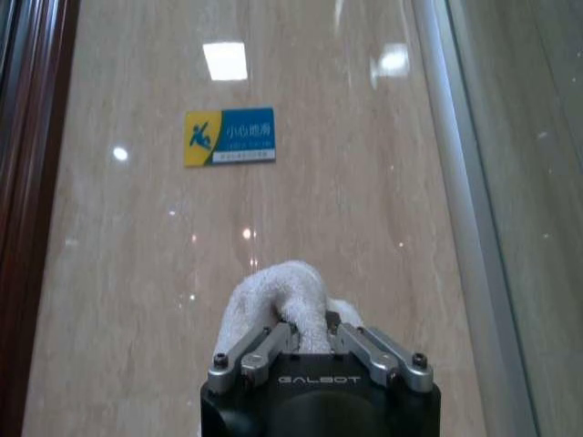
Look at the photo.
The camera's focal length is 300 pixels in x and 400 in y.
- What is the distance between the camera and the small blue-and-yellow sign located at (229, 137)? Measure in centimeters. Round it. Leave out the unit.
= 41
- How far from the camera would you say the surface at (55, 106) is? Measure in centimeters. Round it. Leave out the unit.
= 40
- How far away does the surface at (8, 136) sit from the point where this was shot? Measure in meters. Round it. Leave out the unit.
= 0.38
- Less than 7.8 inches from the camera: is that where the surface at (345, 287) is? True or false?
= False.
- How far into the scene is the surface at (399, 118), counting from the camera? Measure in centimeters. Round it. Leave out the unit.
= 42
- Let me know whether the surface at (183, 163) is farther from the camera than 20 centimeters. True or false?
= True.
